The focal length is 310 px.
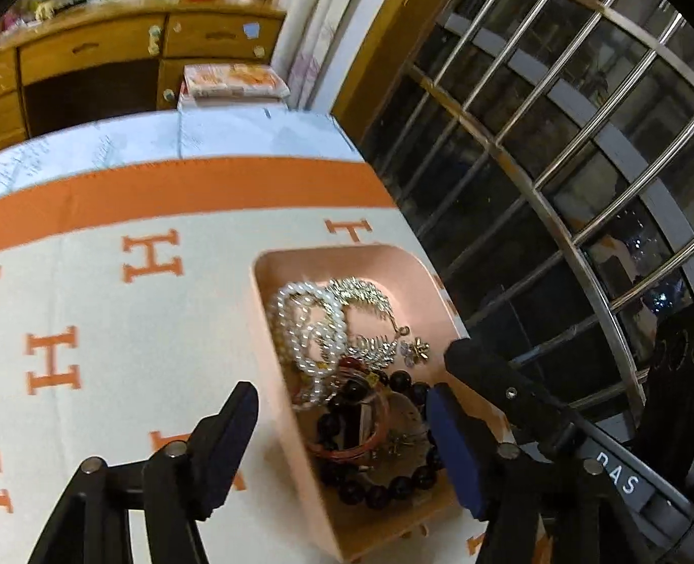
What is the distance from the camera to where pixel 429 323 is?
0.228 meters

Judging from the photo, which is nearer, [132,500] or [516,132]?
[132,500]

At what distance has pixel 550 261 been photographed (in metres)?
0.437

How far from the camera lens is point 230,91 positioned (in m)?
0.581

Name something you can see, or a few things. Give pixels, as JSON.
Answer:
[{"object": "pink tray", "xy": [265, 290]}, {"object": "white pearl strand", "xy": [305, 341]}, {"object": "dark bead bracelet", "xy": [381, 488]}, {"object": "barred window", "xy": [569, 143]}]

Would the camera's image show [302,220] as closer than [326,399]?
No

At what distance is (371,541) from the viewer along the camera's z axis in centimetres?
11.6

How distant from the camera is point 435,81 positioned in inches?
23.49

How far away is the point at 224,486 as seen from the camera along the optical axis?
0.231 ft

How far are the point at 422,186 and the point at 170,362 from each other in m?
0.662

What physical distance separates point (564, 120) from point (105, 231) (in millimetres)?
630

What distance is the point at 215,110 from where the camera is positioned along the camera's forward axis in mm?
333

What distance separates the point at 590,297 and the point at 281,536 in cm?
49.3

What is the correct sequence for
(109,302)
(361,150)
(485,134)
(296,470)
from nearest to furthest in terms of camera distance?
(296,470) < (109,302) < (485,134) < (361,150)

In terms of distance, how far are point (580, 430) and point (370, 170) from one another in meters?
0.347

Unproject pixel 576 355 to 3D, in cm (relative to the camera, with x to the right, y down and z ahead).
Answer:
(37.6, 11.0, 39.7)

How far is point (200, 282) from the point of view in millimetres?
206

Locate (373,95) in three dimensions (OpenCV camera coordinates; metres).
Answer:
(0.074, -0.508, 0.735)
